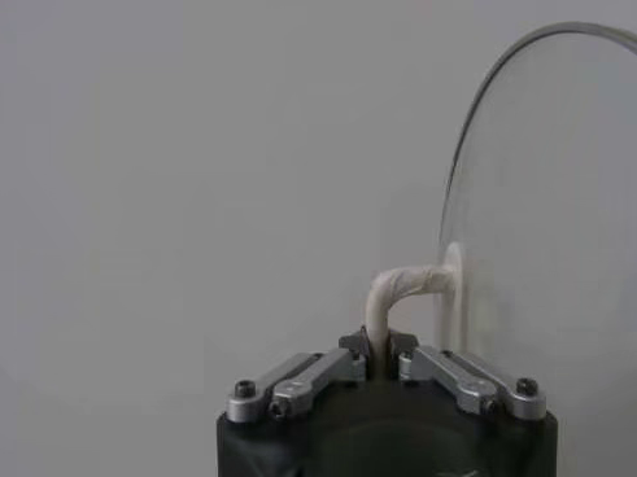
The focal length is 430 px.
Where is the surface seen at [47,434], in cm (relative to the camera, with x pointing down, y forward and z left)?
(28.8, 65.0, 39.6)

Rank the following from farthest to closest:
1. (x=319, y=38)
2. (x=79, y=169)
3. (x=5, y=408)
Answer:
(x=5, y=408), (x=79, y=169), (x=319, y=38)

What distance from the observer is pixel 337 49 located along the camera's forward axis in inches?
21.41

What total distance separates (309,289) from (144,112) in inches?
12.67

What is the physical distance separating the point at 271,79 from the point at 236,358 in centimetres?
38.2

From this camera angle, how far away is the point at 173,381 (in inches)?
24.50

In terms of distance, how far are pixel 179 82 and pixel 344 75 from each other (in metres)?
0.215

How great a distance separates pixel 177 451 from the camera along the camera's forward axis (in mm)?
638

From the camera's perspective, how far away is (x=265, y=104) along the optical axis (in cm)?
56.2

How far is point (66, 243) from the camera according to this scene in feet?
1.991

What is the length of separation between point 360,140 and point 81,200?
386mm

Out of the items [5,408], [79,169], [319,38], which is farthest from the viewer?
[5,408]

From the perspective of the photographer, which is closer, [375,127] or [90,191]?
[375,127]

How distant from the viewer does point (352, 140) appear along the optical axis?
0.558 m

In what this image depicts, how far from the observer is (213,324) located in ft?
1.992

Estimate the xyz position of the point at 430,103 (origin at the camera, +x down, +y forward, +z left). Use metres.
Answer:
(-0.175, 0.543, -0.145)

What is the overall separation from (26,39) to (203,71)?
0.763ft

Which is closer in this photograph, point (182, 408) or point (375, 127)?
point (375, 127)

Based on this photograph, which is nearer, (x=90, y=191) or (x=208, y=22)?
(x=208, y=22)

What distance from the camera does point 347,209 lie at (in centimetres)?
57.1

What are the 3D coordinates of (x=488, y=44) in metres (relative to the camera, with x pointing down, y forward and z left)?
(-0.246, 0.526, -0.216)

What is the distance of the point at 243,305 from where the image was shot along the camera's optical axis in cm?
60.0

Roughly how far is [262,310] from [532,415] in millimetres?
480
